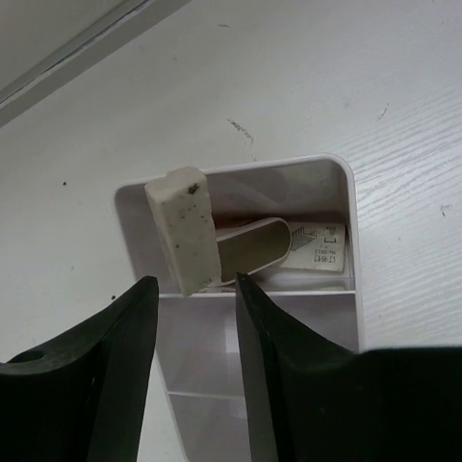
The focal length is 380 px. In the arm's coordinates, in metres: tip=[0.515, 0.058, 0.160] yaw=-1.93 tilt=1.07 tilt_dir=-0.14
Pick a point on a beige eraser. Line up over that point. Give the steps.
Beige eraser: at (179, 197)
Where the gripper would land: (196, 282)
Error right in the image ~ 0.008 m (measured parallel to the ground, though from here the point appears left of the landing spot)
Error up in the image ~ 0.027 m
Image right, in the arm's axes = (cos(yaw), sin(yaw)) = (cos(-1.93), sin(-1.93)) = (-0.352, -0.936)
Image up, in the arm's axes = (-sin(yaw), cos(yaw)) = (0.936, -0.352)
Move = error right * image right + error up * image up = 0.008 * (-0.352, -0.936) + 0.027 * (0.936, -0.352) = (0.022, -0.017) m
Target = tip + move = (0.515, 0.058) + (0.022, -0.017) = (0.537, 0.041) m
Length of the move = sqrt(0.022**2 + (-0.017)**2) = 0.028 m
Already lined up (within 0.02 m)? 0.028 >= 0.02, so no
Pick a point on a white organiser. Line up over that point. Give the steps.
White organiser: at (307, 188)
Where the gripper would land: (196, 282)
Error right in the image ~ 0.040 m
Error up in the image ~ 0.043 m
Image right, in the arm's axes = (cos(yaw), sin(yaw)) = (cos(-1.93), sin(-1.93)) = (-0.352, -0.936)
Image up, in the arm's axes = (-sin(yaw), cos(yaw)) = (0.936, -0.352)
Move = error right * image right + error up * image up = 0.040 * (-0.352, -0.936) + 0.043 * (0.936, -0.352) = (0.026, -0.053) m
Target = tip + move = (0.515, 0.058) + (0.026, -0.053) = (0.541, 0.005) m
Length of the move = sqrt(0.026**2 + (-0.053)**2) = 0.059 m
Already lined up (within 0.02 m)? 0.059 >= 0.02, so no
